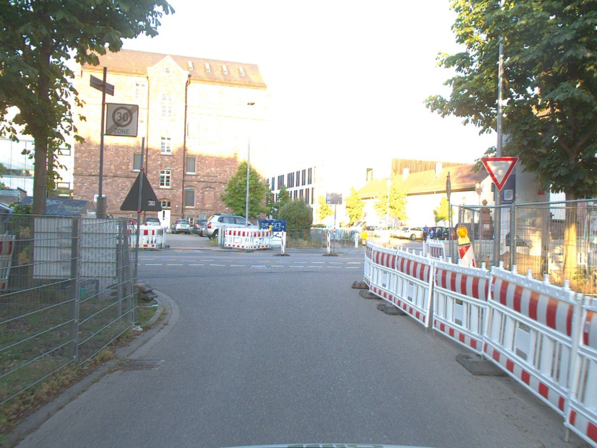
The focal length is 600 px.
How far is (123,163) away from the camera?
69366mm

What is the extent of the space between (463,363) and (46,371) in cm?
473

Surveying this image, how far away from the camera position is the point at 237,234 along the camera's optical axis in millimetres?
33467

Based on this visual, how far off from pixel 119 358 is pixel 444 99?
1151 cm

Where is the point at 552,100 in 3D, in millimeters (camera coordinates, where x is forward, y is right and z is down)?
(12226, 5172, -2393)

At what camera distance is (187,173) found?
2823 inches

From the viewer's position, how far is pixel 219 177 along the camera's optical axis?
72.8 m

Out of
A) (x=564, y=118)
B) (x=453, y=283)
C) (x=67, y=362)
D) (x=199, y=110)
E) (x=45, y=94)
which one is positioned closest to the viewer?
(x=67, y=362)

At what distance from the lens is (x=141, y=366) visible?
7.00 meters

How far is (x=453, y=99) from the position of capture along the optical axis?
45.8ft

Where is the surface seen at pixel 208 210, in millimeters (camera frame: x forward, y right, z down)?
(72558, -10868, -1611)

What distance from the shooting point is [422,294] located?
9687 mm

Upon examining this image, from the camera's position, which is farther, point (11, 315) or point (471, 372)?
point (11, 315)

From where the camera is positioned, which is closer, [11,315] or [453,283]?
[453,283]

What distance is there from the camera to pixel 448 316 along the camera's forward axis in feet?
28.0

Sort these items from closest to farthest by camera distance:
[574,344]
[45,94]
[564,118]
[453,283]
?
[574,344]
[453,283]
[45,94]
[564,118]

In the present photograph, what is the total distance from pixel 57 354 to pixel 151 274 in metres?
10.6

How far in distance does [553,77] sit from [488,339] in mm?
9082

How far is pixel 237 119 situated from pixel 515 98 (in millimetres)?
60859

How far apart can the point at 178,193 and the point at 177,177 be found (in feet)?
5.95

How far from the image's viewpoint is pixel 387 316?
10.9 meters

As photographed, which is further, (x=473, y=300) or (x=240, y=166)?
(x=240, y=166)

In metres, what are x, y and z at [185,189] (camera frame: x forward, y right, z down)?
(71.58, -13.46, -3.90)
